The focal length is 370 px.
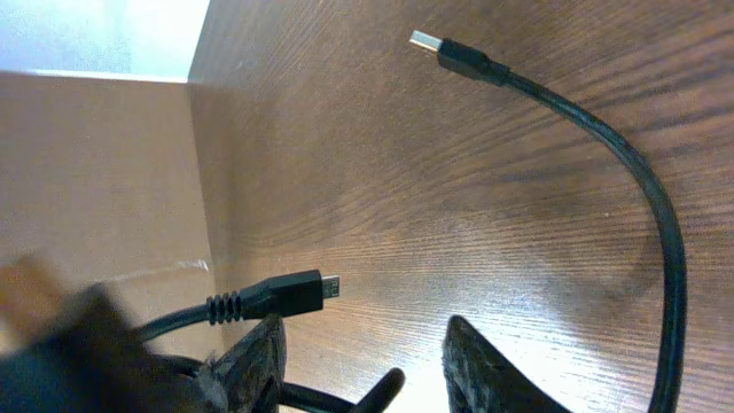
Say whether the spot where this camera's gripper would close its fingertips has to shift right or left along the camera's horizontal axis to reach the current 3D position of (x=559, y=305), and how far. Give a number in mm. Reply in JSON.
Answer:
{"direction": "right", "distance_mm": 86}

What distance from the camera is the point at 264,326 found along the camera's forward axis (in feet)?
0.278

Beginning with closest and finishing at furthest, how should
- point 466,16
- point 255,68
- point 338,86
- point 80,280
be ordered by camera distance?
point 466,16 < point 338,86 < point 255,68 < point 80,280

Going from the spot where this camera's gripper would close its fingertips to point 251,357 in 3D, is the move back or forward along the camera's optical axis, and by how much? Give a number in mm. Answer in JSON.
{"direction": "back", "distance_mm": 24}

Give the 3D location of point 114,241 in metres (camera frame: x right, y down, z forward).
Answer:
(-0.492, 0.072, 0.727)

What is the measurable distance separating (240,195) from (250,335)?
1.703 feet

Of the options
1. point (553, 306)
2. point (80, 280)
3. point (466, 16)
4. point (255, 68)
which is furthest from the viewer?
point (80, 280)

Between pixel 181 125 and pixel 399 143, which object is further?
pixel 181 125

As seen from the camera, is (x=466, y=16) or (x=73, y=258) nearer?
(x=466, y=16)

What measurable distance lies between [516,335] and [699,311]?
7.6 cm

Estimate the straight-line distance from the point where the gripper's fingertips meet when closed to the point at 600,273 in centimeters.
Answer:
10.8

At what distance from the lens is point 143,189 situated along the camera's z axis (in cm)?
77.1

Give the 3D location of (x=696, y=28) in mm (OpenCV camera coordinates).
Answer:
(105, -56, 116)

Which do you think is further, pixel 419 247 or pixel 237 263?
pixel 237 263

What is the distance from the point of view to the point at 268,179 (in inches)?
18.09

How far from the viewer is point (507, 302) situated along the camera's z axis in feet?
0.607

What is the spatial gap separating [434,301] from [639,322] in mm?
112

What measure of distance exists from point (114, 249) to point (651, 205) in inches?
33.22

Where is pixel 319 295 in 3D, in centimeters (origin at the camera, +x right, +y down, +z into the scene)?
(-1.6, 3.3, 13.5)

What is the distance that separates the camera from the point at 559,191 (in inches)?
6.21

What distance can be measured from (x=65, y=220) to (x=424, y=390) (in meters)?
0.756

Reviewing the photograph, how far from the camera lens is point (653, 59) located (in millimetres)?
126

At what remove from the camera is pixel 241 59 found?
1.659 feet

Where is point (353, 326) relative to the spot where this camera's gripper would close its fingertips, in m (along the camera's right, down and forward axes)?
(-0.008, 0.069, 0.222)

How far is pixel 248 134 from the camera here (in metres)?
0.509

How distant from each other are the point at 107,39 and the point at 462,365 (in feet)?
2.678

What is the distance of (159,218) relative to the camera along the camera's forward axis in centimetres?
77.8
